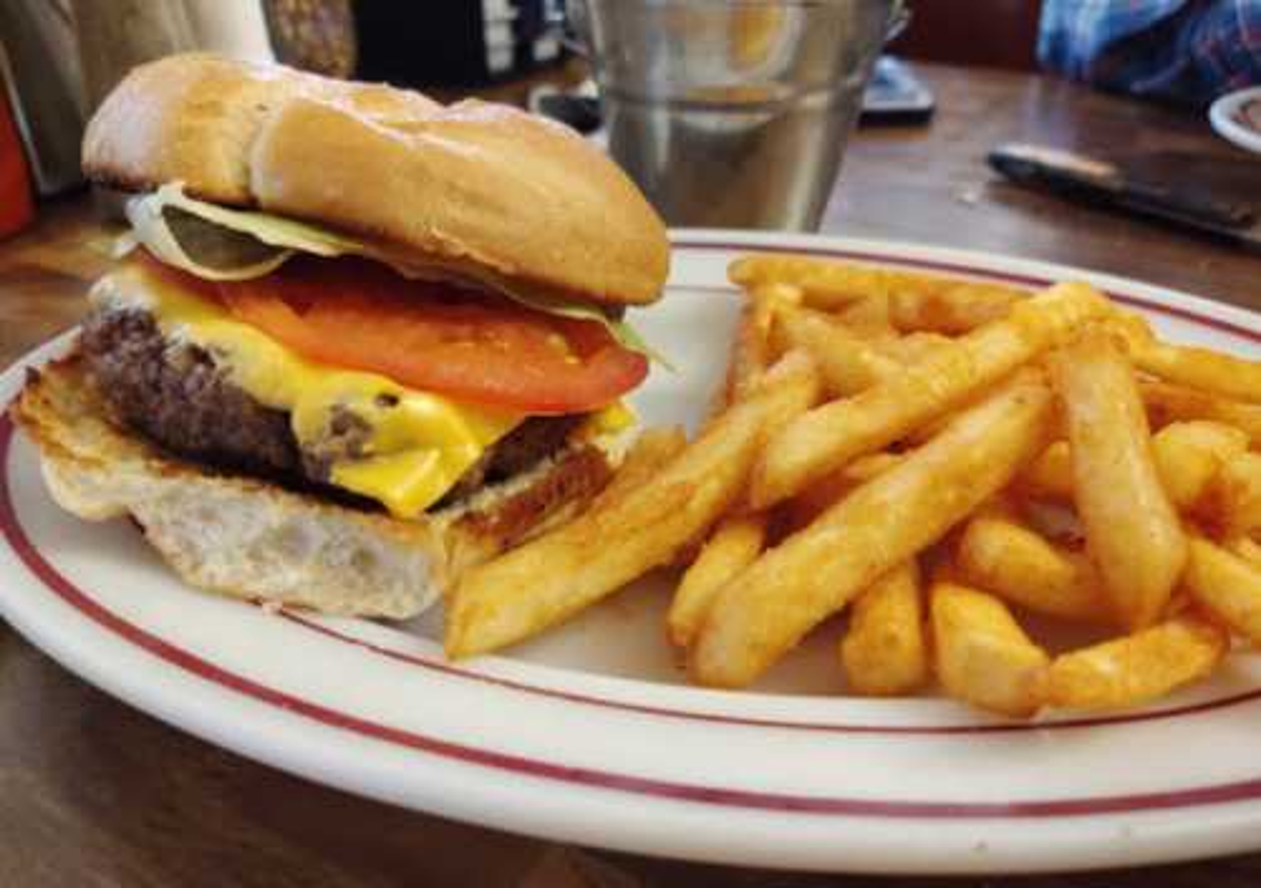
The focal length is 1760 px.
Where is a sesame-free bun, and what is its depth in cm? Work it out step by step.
Position in the image: (387, 175)
Endpoints: (104, 104), (664, 240)
Size in pixels = √((664 − 104)² + (240 − 104)²) = 576 px
Physical size ≈ 11.0 cm
Depth = focal length × physical size ÷ size in pixels = 1760 × 11.0 ÷ 576 = 33.6 cm
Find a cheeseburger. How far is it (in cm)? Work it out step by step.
Position in the image: (344, 334)
Endpoints: (26, 389), (662, 283)
Size in pixels = √((662 − 26)² + (389 − 283)²) = 645 px
Physical size ≈ 12.3 cm
Depth = focal length × physical size ÷ size in pixels = 1760 × 12.3 ÷ 645 = 33.6 cm
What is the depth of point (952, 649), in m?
0.291
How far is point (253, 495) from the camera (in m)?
0.332
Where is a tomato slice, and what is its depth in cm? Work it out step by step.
Position in the image: (437, 339)
Endpoints: (215, 288), (639, 379)
Size in pixels = √((639 − 215)² + (379 − 288)²) = 434 px
Physical size ≈ 8.4 cm
Depth = focal length × physical size ÷ size in pixels = 1760 × 8.4 ÷ 434 = 34.1 cm
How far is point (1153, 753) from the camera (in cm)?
28.4
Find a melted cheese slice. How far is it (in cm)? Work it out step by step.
Position in the image: (326, 392)
Endpoints: (99, 286), (624, 422)
Size in pixels = √((624 − 99)² + (422 − 286)²) = 542 px
Physical size ≈ 10.1 cm
Depth = focal length × physical size ÷ size in pixels = 1760 × 10.1 ÷ 542 = 32.8 cm
